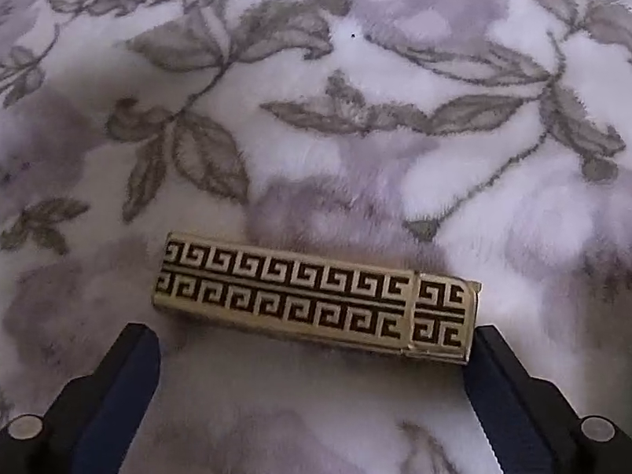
**Question:** Quick one: depth of the gold-and-black key-pattern bar?
[A] 25.5cm
[B] 16.8cm
[C] 11.1cm
**Answer:** C

**Question:** Not the length, the width: how wide is the gold-and-black key-pattern bar?
[A] 6.2cm
[B] 2.0cm
[C] 10.9cm
[D] 3.5cm
**Answer:** B

